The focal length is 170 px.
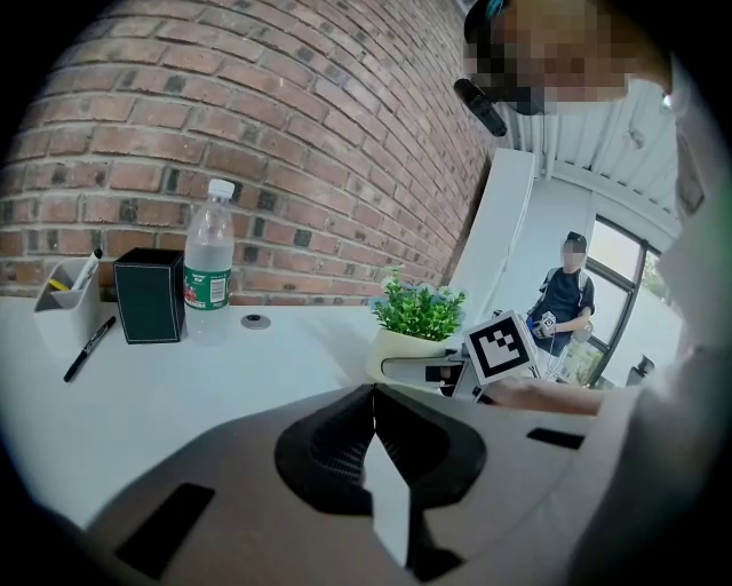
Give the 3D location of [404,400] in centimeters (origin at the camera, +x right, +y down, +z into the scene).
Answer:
(1.9, 5.6, 8.3)

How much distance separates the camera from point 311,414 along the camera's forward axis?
0.07 m

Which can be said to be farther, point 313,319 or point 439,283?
point 439,283

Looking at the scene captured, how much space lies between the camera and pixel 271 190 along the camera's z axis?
0.29 meters

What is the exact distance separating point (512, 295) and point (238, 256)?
7.263 ft

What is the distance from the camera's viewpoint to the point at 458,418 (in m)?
0.06

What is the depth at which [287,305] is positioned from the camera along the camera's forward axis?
0.43 meters

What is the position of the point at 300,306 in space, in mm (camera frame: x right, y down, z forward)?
(-189, 31, 458)

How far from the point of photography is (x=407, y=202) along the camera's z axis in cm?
56.4

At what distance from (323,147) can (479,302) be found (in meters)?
1.02

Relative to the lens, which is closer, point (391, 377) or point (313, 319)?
point (391, 377)

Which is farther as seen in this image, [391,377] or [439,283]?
[439,283]

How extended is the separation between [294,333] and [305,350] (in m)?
0.05

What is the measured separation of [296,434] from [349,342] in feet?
1.06

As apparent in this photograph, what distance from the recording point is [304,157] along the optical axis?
30.0cm

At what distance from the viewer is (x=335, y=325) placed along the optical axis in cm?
41.6

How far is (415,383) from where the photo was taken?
195 mm
